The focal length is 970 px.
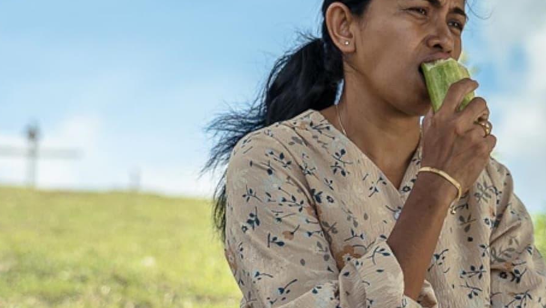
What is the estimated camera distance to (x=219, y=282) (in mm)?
10648

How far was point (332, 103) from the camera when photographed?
2.90 metres

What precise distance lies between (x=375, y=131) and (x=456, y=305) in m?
0.51

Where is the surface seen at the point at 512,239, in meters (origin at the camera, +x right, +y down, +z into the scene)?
(0.68, 0.24, 2.81)

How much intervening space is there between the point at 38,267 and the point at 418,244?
8.83 m

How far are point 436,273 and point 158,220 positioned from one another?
13.4 meters

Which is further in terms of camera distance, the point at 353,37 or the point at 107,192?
the point at 107,192

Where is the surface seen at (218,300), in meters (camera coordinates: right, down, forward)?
(-0.55, 1.48, 9.81)

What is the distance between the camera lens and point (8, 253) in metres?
11.3

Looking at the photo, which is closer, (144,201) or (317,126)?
(317,126)

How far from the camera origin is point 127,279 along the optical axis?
10.2m

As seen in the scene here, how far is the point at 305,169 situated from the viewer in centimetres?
251

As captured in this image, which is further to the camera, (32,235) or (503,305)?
(32,235)

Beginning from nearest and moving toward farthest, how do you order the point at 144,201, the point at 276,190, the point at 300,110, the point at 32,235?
the point at 276,190
the point at 300,110
the point at 32,235
the point at 144,201

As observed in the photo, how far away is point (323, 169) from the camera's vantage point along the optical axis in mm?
2541

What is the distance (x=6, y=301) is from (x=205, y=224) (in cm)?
653

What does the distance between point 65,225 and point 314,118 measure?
1219 centimetres

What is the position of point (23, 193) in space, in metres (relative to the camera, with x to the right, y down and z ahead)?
(-4.77, 0.75, 18.30)

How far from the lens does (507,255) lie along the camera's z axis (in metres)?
2.78

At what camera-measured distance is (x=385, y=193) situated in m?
2.62

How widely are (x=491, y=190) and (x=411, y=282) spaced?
0.70m

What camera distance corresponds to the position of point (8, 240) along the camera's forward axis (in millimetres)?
12312

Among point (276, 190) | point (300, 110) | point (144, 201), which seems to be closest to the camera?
point (276, 190)
